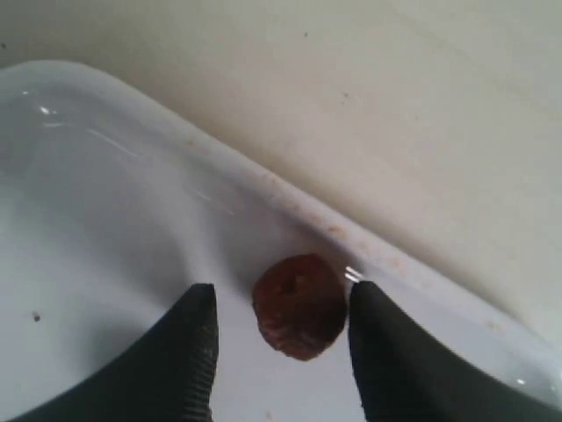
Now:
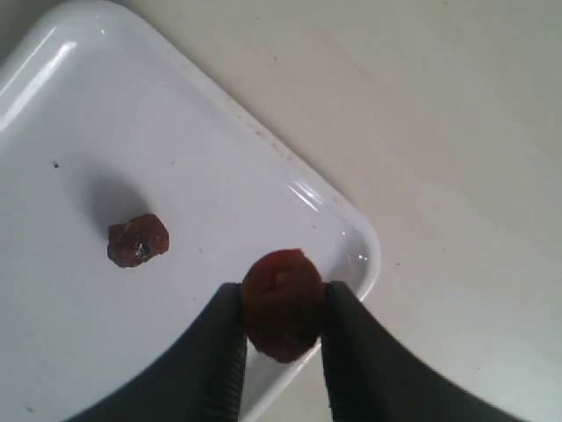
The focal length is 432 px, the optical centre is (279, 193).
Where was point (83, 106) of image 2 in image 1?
[57, 226]
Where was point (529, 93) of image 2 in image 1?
out of view
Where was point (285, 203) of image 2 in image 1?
hidden
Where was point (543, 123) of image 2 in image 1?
out of view
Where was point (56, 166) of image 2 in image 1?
[37, 319]
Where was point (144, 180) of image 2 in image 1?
hidden
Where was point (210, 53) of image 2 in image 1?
[232, 107]
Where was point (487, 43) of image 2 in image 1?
out of view
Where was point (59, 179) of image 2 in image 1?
[44, 336]
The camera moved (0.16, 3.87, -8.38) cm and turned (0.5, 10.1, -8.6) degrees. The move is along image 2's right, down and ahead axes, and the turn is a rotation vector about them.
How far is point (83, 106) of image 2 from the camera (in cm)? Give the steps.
In image 1: (57, 226)
Lens distortion: small
Without the rotation = (57, 226) rotated by (-0.5, -10.1, 8.6) degrees = (-53, 190)
Parallax in x = -53 - 83 = -136 px
Pixels from centre = -53 - 279 = -332 px
Depth = (focal length × move right - pixels from centre × move ahead) / parallax = (432 × 0.16 - (-332) × (-8.38)) / (-136) = (69.12 - 2782.16) / (-136) = -2713.04 / (-136) = 19.9 cm
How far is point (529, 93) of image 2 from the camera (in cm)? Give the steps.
In image 1: out of view, so can't triangulate
Depth ≈ 22.2 cm
